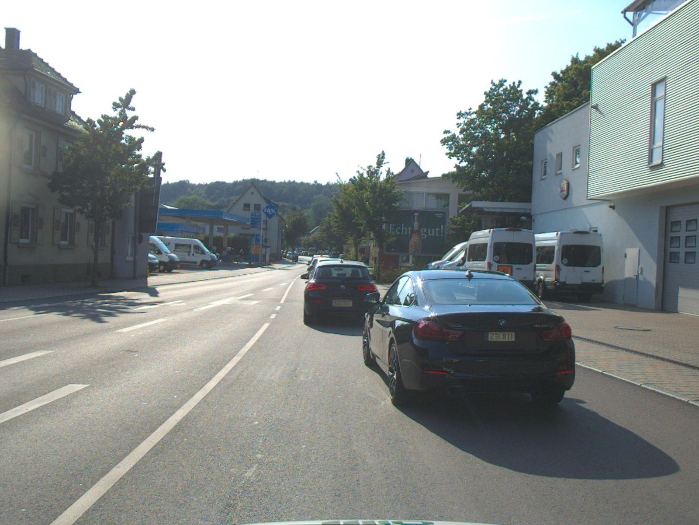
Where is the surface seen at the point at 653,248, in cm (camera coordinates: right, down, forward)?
(1087, -48, 2538)

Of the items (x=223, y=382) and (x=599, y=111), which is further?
(x=599, y=111)

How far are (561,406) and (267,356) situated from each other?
5.02 m

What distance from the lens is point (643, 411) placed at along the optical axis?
731 centimetres

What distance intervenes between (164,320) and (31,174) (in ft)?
50.6

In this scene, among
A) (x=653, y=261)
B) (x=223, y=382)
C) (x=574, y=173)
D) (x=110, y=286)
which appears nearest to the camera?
(x=223, y=382)

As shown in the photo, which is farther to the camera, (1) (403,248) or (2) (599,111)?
(1) (403,248)

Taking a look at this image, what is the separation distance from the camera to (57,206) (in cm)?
3067

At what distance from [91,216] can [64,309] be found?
40.8ft

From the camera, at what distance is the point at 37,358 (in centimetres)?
1000

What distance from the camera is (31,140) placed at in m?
29.6

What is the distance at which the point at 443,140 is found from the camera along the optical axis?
4471 centimetres

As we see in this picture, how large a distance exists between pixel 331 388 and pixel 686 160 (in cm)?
1707

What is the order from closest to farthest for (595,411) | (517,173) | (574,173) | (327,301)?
(595,411) → (327,301) → (574,173) → (517,173)

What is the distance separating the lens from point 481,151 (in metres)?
42.3

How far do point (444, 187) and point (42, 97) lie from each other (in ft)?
87.7

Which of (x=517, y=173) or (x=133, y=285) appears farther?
(x=517, y=173)

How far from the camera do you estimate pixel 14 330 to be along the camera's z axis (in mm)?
13470

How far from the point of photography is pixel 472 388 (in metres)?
6.34

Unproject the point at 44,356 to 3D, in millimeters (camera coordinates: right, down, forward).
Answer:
(-4456, 1310, 10259)

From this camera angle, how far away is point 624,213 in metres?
27.9

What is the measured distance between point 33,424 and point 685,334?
13660 millimetres

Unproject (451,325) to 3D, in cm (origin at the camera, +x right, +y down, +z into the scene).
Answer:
(92, 54, 639)
